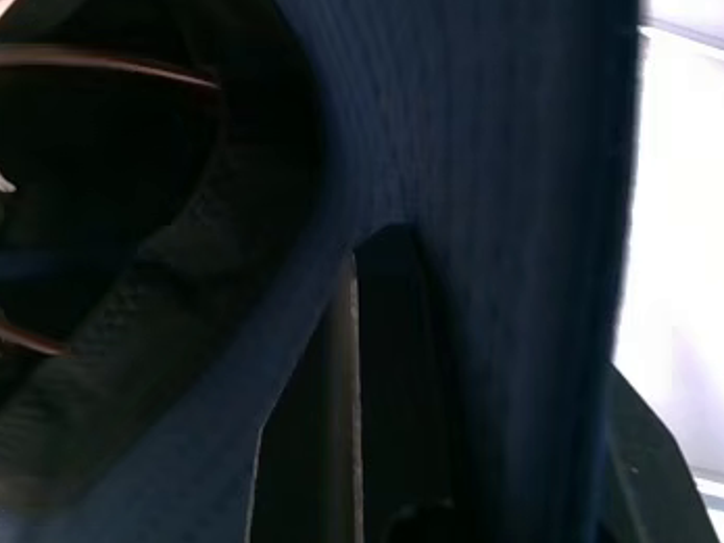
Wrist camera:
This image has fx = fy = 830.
does the surface at (424, 274) sit further than 47 mm away from the lens
Options: Yes | No
Answer:
Yes
does the surface at (374, 353) sit further than 100 mm away from the lens
Options: No | Yes
Answer:
No
does the surface at (320, 178) sit further than 60 mm away from the lens
Options: Yes | No
Answer:
Yes
does the surface at (464, 199) sit further than 30 mm away from the lens
Options: No | Yes
Answer:
Yes
does the surface at (34, 368) sit further than 100 mm away from the lens
Options: Yes | No
Answer:
Yes
does the surface at (355, 351) sit further than 150 mm away from the lens
Options: No | Yes
Answer:
No
Camera distance of the surface at (124, 278)?
Options: 71 mm | 137 mm | 514 mm | 266 mm
Answer:
137 mm
Straight-line distance, the surface at (320, 178) to the surface at (374, 353)?
Options: 98 mm | 60 mm
Answer:
60 mm
